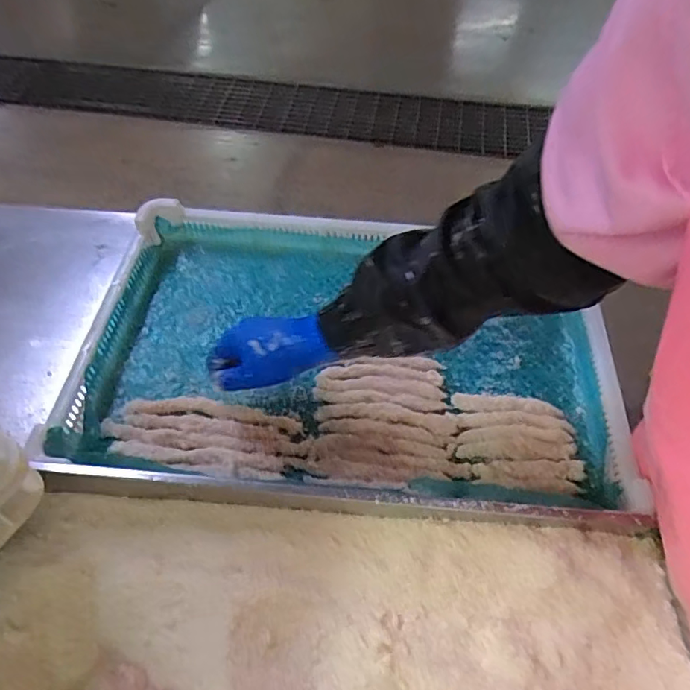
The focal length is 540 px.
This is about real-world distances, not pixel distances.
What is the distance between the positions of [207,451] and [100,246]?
39.2 cm

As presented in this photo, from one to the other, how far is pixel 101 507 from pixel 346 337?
0.935ft

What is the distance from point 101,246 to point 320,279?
328 mm

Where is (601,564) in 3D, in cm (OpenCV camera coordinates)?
(22.1, 18.9, 46.4)

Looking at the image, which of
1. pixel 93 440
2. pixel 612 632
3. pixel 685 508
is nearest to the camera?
pixel 685 508

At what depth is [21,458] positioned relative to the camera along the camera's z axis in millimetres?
440

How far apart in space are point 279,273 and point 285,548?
362 mm

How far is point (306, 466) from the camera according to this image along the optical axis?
556 millimetres

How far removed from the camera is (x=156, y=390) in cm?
61.7

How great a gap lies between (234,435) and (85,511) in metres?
0.15

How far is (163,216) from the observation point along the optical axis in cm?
73.9

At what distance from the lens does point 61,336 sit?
67.7 cm

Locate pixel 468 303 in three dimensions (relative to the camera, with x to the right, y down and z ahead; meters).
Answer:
(0.102, -0.034, 0.445)

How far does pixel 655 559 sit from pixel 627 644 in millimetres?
83

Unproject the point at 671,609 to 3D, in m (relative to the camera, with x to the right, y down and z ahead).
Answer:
(0.272, 0.220, 0.449)

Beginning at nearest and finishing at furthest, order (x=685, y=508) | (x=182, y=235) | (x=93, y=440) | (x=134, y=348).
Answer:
(x=685, y=508) → (x=93, y=440) → (x=134, y=348) → (x=182, y=235)

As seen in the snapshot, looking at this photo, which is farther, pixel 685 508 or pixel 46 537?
pixel 46 537

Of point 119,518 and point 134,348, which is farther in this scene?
point 134,348

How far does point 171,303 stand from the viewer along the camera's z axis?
0.69 meters

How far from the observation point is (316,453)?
0.56 m

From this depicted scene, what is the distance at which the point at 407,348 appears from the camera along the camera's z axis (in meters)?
0.49

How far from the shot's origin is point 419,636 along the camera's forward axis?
0.47 meters
